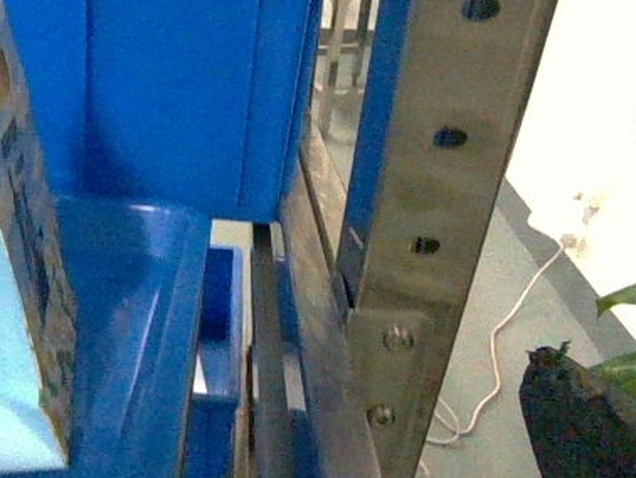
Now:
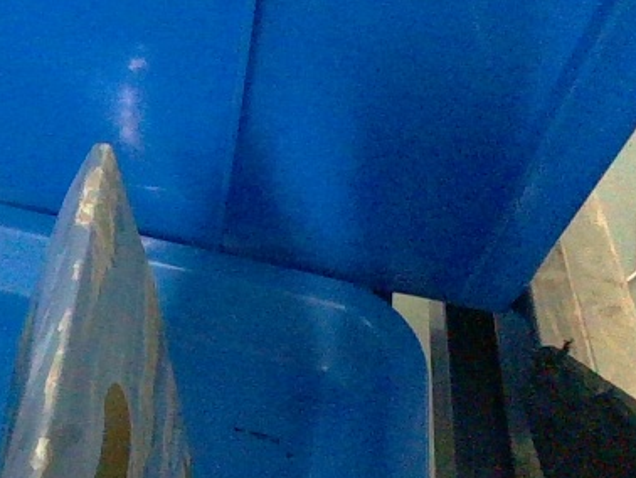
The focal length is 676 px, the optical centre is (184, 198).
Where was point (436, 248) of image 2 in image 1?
[213, 178]
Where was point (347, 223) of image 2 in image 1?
[159, 166]
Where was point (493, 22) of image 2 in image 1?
[207, 25]
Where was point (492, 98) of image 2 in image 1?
[217, 69]
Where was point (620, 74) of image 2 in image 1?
[273, 48]
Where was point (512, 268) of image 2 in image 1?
[259, 187]
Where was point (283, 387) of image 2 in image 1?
[127, 269]
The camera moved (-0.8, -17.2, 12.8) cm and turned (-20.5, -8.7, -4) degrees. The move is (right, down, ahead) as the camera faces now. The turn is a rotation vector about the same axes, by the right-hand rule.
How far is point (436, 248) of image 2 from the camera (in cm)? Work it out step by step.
In image 1: (213, 178)
Lens distortion: small
Corrected for the turn = (213, 178) rotated by (20.5, 8.7, 4) degrees = (336, -75)
Parallax in y = -75 − 248 = -323 px
Pixels from centre = -75 − 198 = -273 px
Depth = (focal length × move down − pixels from centre × move ahead) ÷ parallax = (676 × (-17.2) − (-273) × 12.8) ÷ (-323) = (-11627.2 − (-3494.4)) ÷ (-323) = -8132.8 ÷ (-323) = 25.2 cm
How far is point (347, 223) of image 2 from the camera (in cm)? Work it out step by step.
In image 1: (159, 166)
Lens distortion: small
Corrected for the turn = (159, 166) rotated by (20.5, 8.7, 4) degrees = (277, -91)
Parallax in y = -91 − 223 = -314 px
Pixels from centre = -91 − 198 = -289 px
Depth = (focal length × move down − pixels from centre × move ahead) ÷ parallax = (676 × (-17.2) − (-289) × 12.8) ÷ (-314) = (-11627.2 − (-3699.2)) ÷ (-314) = -7928 ÷ (-314) = 25.2 cm
